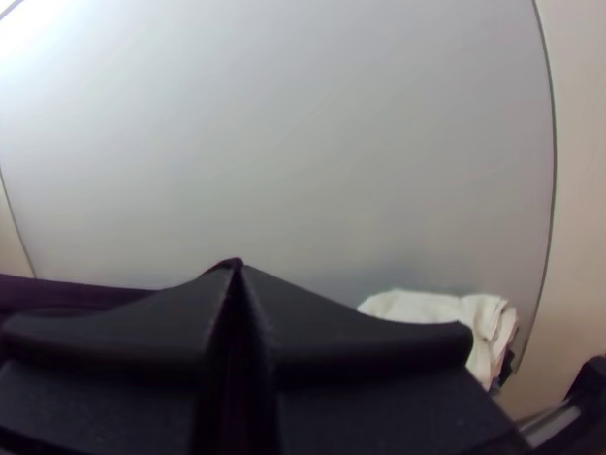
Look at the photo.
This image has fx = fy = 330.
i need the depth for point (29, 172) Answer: I'd estimate 88.9 cm.
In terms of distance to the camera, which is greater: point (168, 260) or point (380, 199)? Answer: My answer is point (168, 260).
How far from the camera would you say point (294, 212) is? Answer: About 81.9 cm from the camera.
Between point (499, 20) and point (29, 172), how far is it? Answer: My estimate is 153.0 cm.
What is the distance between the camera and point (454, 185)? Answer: Close to 74.6 cm.
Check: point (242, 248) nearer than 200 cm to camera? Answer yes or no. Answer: yes
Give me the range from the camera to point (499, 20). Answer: Its depth is about 57.4 cm.
